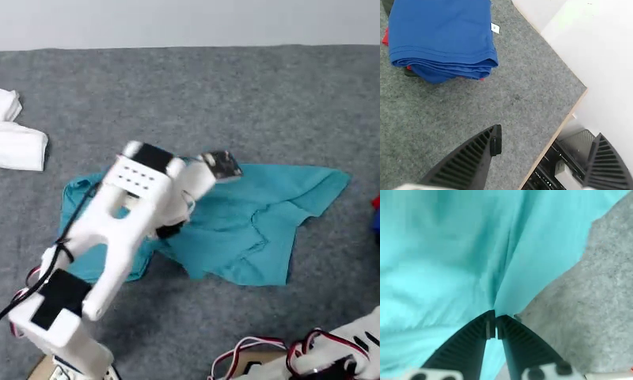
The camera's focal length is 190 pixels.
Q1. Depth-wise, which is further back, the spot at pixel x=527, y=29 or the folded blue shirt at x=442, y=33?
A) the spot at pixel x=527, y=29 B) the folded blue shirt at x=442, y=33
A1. A

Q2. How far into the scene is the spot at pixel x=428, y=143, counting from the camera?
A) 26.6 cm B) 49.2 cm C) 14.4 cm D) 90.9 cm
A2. A

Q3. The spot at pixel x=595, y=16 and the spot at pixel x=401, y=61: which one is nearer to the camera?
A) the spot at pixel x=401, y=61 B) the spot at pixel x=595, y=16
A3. A

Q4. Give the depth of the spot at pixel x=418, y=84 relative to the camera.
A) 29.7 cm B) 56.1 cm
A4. A

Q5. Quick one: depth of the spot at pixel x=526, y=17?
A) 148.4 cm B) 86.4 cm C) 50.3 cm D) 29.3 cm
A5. C

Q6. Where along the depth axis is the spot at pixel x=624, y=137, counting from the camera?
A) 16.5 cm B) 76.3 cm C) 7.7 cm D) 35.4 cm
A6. B

